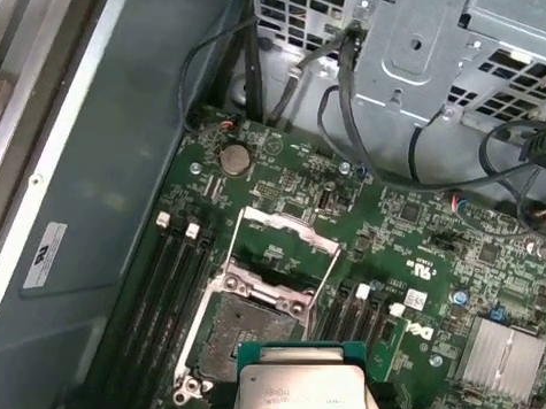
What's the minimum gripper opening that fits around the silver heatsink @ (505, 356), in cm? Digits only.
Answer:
4.6
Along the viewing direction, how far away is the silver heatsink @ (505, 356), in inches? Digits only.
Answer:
11.4
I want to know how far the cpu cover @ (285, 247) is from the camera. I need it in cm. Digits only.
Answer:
30.6
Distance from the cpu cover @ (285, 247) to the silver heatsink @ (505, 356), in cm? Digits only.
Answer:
15.7
